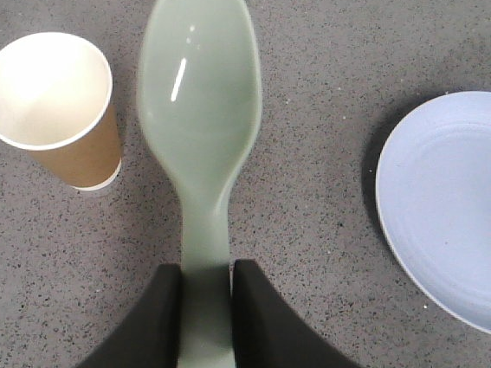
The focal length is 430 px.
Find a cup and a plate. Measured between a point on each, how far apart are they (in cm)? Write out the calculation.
Cup: pixel (54, 111), depth ~ 34.7 cm
Plate: pixel (448, 211), depth ~ 38.1 cm
Offset across the image ~ 34.7 cm
Depth offset = 38.1 - 34.7 = 3.4 cm
Total distance = sqrt(offset across the image**2 + depth offset**2) = sqrt(34.7**2 + 3.4**2) = 34.9 cm
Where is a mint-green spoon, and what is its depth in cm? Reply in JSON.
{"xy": [201, 107], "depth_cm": 14.9}
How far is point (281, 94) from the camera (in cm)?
43.4
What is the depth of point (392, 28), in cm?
46.8
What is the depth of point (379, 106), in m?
0.433
